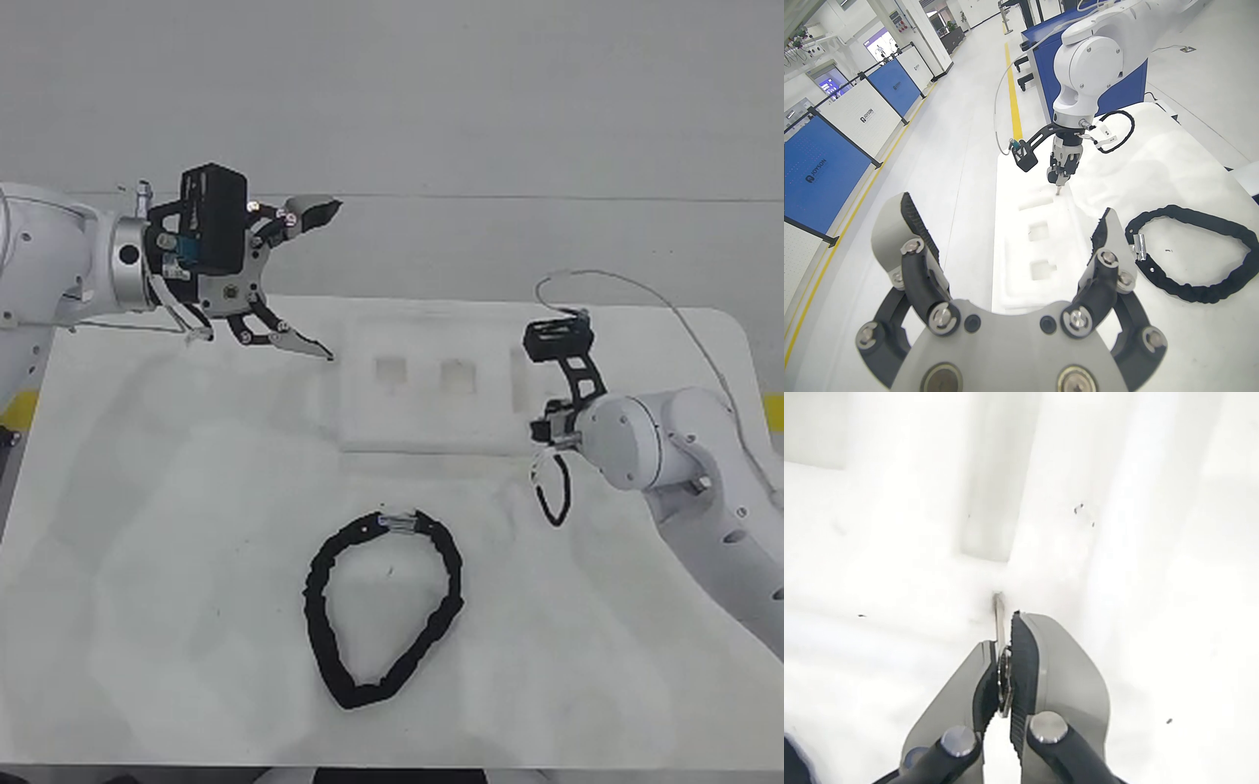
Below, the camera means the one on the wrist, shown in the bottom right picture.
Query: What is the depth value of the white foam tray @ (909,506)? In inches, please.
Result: Roughly 6 inches
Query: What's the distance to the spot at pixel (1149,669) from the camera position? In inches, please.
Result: Roughly 8 inches
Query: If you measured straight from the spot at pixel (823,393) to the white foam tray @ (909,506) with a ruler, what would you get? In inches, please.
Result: Roughly 2 inches
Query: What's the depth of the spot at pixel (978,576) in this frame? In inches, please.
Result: Roughly 7 inches
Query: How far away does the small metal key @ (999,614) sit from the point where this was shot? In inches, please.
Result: Roughly 7 inches
